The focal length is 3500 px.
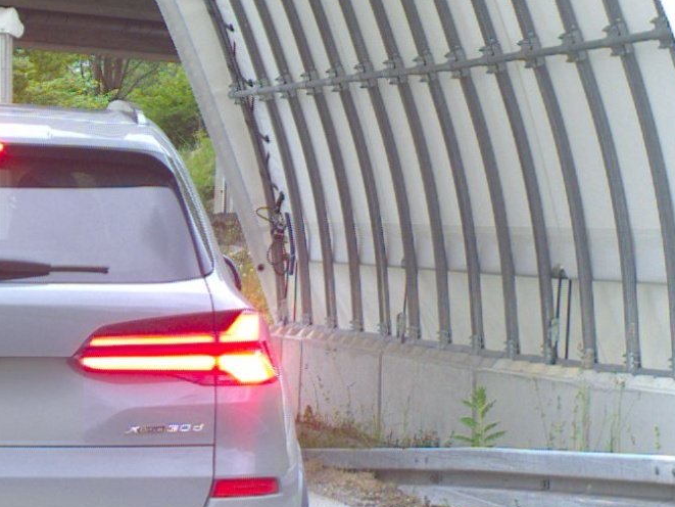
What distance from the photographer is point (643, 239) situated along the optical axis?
1955 centimetres

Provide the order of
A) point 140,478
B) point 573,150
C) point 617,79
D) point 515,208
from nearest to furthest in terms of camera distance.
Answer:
point 140,478 < point 617,79 < point 573,150 < point 515,208

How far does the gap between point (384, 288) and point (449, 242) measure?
61.7 inches

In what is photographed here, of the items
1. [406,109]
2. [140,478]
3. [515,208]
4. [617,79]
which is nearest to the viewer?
[140,478]

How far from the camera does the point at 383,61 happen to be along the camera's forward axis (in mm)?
23672

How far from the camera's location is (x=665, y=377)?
62.7 feet

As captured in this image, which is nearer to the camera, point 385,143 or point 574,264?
point 574,264

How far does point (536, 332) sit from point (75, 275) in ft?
43.5

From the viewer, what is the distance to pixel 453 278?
23644mm

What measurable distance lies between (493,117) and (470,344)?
1.72m

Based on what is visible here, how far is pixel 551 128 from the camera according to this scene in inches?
810

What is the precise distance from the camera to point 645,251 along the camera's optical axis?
1962 centimetres

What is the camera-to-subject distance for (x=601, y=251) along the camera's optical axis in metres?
20.3

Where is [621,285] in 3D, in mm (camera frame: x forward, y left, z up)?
(19992, -1607, -183)

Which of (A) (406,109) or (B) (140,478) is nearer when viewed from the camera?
(B) (140,478)

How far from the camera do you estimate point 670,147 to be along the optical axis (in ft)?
62.0

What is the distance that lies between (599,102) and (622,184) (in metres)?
0.47

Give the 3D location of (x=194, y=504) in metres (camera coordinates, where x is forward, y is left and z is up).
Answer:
(8.72, 0.36, -0.62)

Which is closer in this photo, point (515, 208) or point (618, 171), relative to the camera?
point (618, 171)

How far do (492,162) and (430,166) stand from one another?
4.74 feet

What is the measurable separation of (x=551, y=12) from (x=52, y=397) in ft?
37.9

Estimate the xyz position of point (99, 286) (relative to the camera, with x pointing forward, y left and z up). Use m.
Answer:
(8.87, 0.60, -0.08)

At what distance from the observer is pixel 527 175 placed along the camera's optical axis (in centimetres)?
2128
